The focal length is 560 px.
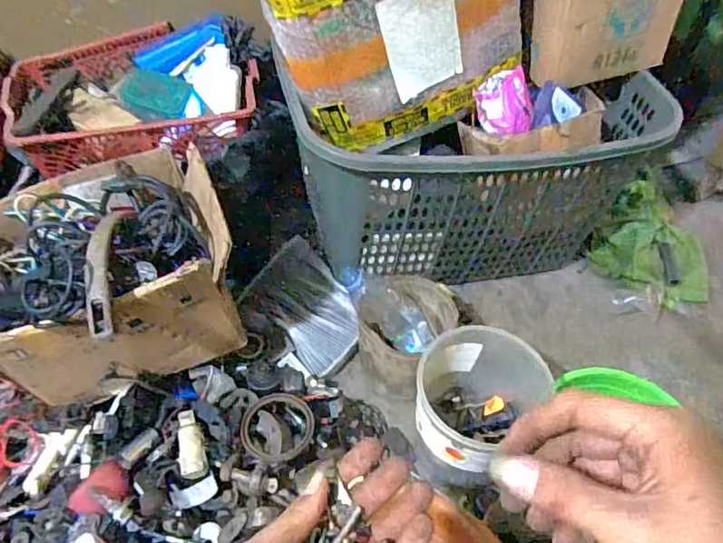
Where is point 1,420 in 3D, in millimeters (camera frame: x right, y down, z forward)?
(-486, 201, 755)

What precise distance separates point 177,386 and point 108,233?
25.8cm

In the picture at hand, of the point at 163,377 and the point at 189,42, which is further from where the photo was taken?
the point at 189,42

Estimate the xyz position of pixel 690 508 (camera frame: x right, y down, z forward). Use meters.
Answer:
(0.132, 0.095, 0.224)

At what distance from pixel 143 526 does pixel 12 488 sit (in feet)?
0.569

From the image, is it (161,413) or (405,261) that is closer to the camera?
(161,413)

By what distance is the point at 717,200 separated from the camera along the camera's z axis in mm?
1182

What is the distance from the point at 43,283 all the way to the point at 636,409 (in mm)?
593

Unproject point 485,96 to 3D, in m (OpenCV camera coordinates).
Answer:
(0.179, -0.252, 0.807)

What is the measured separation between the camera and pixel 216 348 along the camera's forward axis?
0.772 m

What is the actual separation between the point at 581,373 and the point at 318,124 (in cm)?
51.1

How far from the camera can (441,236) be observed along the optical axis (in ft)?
2.817

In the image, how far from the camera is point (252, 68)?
86.7cm

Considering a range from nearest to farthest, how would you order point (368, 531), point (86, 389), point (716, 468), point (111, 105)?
point (716, 468) < point (368, 531) < point (86, 389) < point (111, 105)

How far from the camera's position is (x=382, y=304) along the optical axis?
2.858 ft

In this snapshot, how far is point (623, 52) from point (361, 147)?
15.84 inches

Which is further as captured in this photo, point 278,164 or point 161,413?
point 278,164

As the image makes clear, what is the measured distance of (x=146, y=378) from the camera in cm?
74.9

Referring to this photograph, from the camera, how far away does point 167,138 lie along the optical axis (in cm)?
81.6

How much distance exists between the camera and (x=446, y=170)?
2.501 feet

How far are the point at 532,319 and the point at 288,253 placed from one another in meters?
0.435

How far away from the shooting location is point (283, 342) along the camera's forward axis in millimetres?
891

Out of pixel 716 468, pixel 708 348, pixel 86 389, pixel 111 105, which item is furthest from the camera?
pixel 708 348
